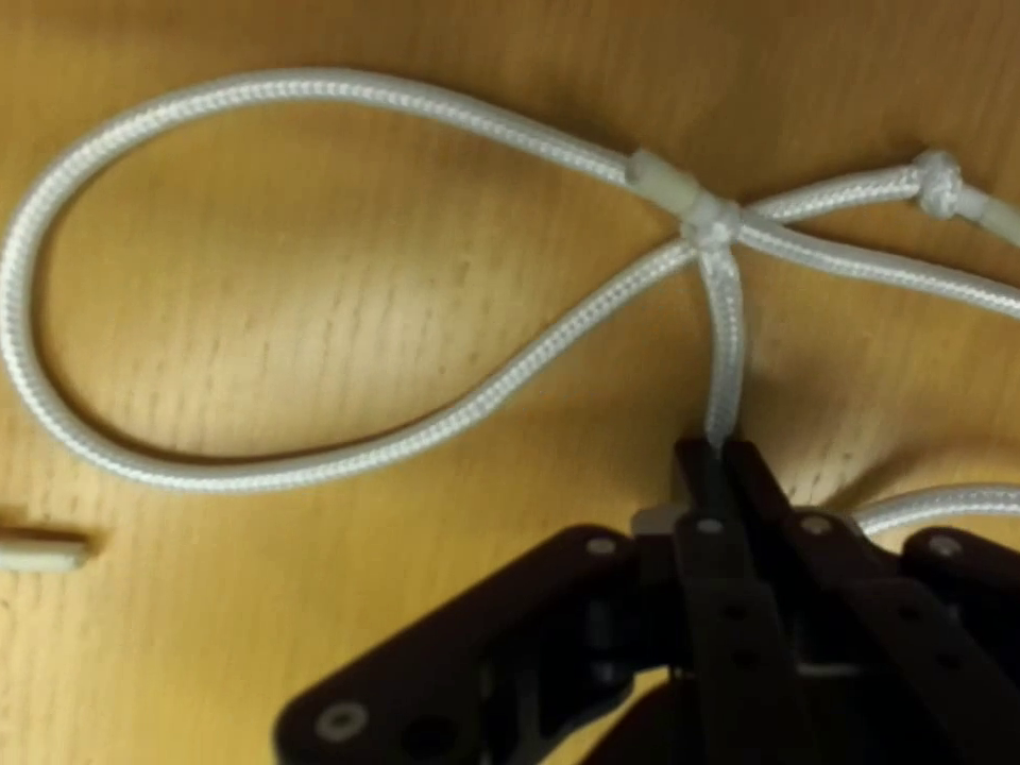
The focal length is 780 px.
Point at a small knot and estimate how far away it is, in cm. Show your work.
Location: (939, 171)
Edges: (936, 150), (943, 218)
Size in the image = sqrt((943 - 936)^2 + (218 - 150)^2) = 68 px
Actual size ≈ 1.3 cm
Distance from the camera = focal length * actual size / size in the image = 780 * 1.3 / 68 = 14.9 cm
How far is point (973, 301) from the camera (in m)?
0.165
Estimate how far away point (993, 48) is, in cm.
15.5
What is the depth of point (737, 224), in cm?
15.8
